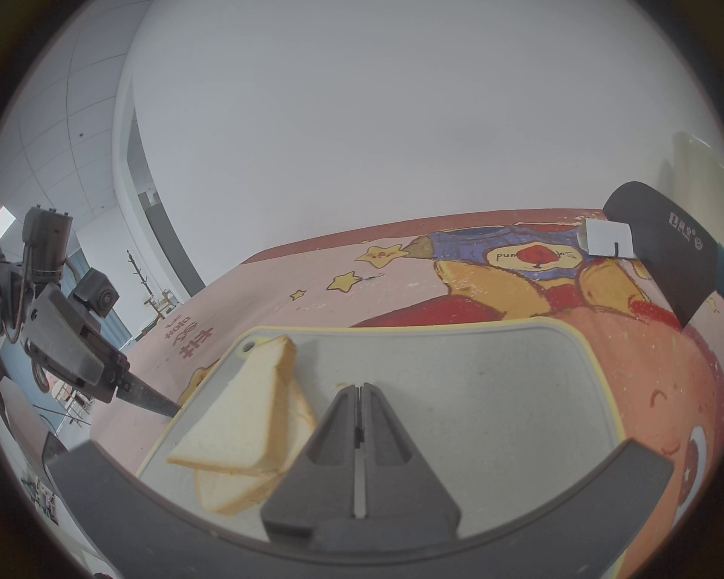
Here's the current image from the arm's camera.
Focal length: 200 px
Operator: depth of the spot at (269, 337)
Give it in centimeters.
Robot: 15.8 cm
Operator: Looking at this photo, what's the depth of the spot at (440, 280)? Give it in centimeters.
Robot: 16.2 cm
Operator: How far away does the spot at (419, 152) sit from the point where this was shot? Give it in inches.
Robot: 11.0 in
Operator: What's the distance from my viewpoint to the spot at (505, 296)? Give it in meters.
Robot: 0.120 m
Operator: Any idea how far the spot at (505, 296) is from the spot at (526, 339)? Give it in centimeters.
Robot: 4.4 cm
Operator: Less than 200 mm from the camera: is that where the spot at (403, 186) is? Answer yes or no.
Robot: no
